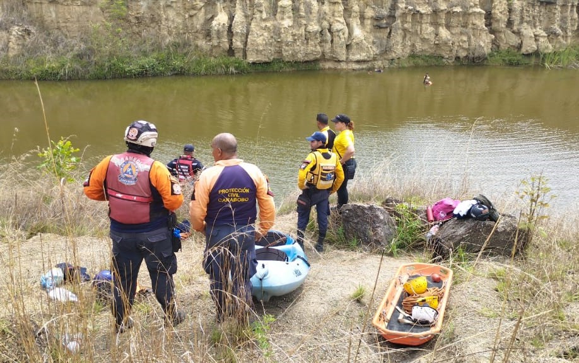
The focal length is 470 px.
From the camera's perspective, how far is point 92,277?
3.88m

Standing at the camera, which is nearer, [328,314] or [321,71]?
[328,314]

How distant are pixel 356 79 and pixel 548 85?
9971 mm

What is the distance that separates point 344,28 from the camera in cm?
2842

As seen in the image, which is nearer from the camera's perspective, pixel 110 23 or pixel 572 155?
pixel 572 155

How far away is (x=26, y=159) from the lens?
12398mm

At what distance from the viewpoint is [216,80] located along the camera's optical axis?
82.3ft

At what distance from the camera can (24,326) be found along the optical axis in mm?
2363

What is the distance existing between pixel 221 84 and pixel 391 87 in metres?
8.72

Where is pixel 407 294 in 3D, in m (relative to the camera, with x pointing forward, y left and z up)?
(4.18, -1.04, -1.00)

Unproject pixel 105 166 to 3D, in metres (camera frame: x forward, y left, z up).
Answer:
(3.36, 1.30, 0.10)

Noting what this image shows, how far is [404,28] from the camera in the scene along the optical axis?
3081 cm

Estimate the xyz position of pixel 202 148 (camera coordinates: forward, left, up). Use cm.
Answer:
(1357, 250, 95)

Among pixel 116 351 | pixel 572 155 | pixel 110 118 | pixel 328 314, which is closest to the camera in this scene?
pixel 116 351

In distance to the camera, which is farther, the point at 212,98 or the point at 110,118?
the point at 212,98

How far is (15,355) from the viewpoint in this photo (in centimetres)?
248

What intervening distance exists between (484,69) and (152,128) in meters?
31.1

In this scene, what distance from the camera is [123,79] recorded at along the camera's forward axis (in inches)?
974

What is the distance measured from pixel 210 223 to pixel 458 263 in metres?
2.71

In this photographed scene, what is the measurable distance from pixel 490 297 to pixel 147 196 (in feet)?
9.76

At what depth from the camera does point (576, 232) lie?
19.5ft

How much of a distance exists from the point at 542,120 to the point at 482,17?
55.8 feet

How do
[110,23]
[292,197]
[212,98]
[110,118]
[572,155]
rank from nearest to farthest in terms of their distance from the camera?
1. [292,197]
2. [572,155]
3. [110,118]
4. [212,98]
5. [110,23]
